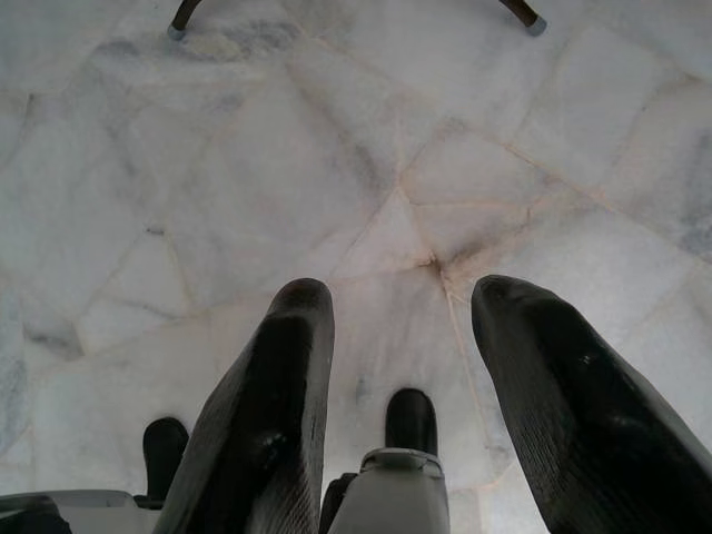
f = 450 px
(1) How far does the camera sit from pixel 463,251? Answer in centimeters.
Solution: 68.5 centimeters
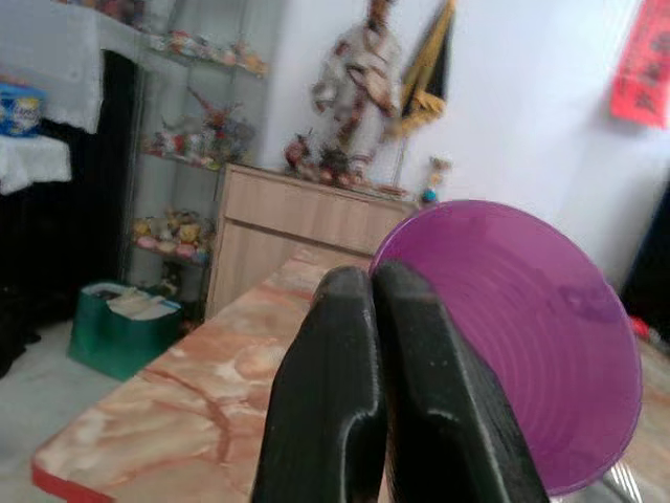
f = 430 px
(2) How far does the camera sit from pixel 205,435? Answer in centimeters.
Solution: 36.4 centimeters
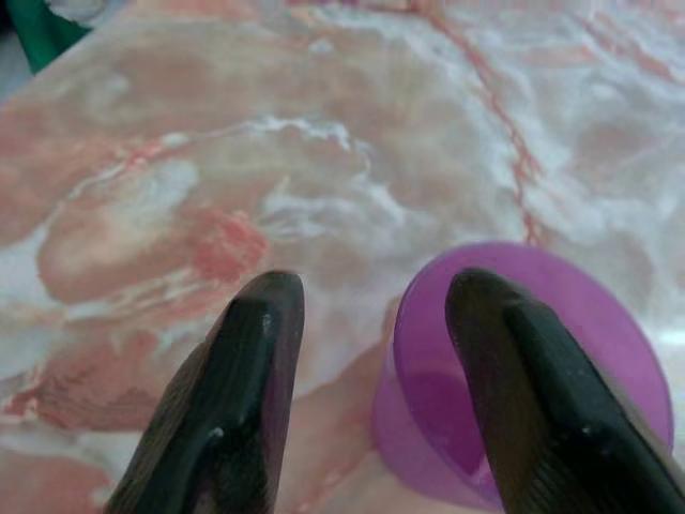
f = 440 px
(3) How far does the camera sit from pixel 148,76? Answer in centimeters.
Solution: 27.7 centimeters
